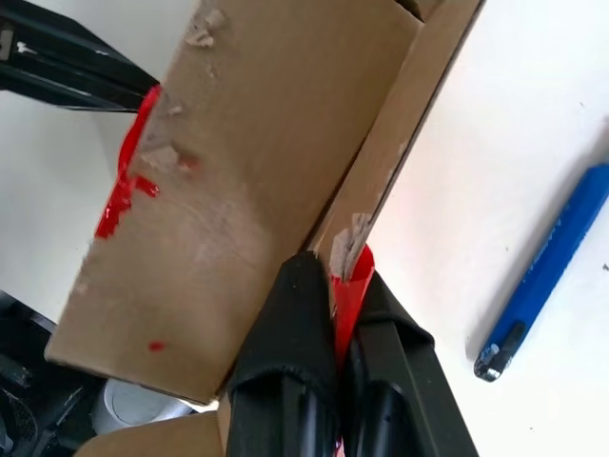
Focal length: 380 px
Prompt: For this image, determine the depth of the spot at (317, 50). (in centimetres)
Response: The depth is 10.2 cm.

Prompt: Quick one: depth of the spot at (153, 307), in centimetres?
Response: The camera is 10.6 cm from the spot at (153, 307).

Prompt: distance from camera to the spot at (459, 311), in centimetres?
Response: About 19.2 cm from the camera.

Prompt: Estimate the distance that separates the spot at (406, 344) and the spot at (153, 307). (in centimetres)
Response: My estimate is 7.4 cm.

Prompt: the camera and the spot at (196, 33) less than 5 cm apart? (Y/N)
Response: N

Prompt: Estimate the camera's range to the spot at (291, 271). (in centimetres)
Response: Looks like 7.4 cm.

